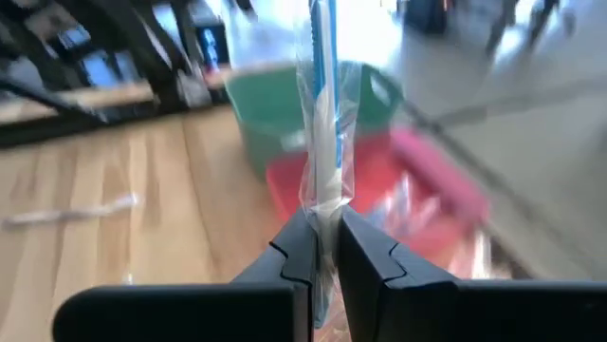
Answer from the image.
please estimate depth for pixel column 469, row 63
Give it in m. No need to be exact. 2.79 metres
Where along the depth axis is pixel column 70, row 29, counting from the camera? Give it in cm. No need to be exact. 21 centimetres
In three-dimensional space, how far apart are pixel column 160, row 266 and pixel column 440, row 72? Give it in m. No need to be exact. 2.81 metres
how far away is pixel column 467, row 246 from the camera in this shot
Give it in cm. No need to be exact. 41 centimetres
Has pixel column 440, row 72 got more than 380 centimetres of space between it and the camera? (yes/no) no
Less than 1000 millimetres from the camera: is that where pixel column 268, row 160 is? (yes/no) yes
